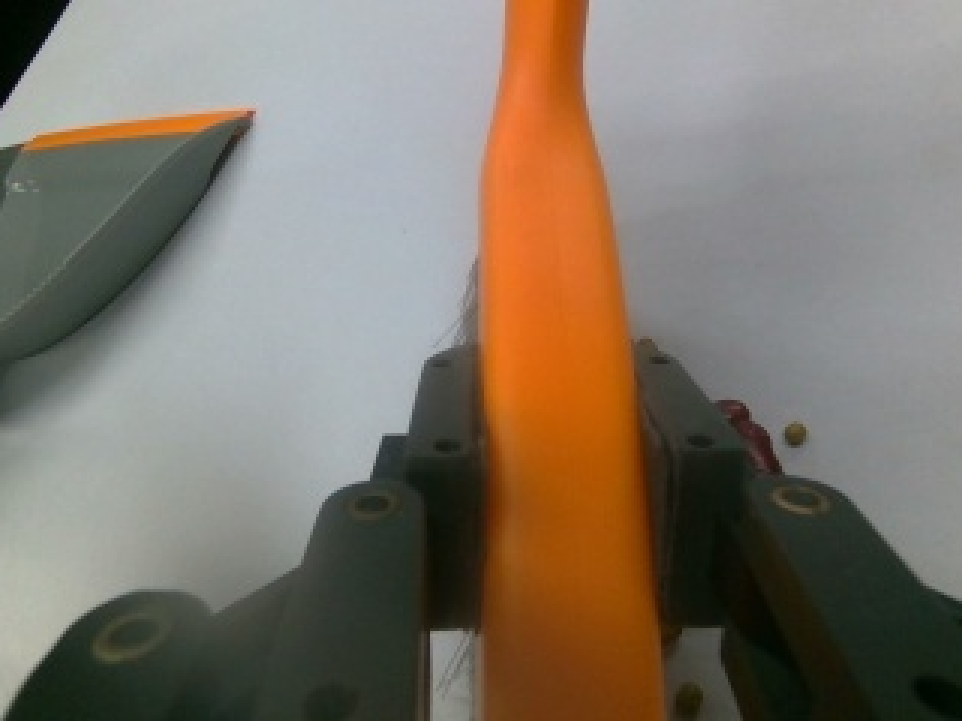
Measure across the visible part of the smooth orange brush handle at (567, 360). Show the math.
Real span ≈ 1.9 cm
Edges: (485, 360), (629, 360)
Apparent span = 629 − 485 = 144 px
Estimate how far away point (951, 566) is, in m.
0.11
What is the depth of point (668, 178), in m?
0.17
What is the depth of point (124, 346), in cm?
24.7
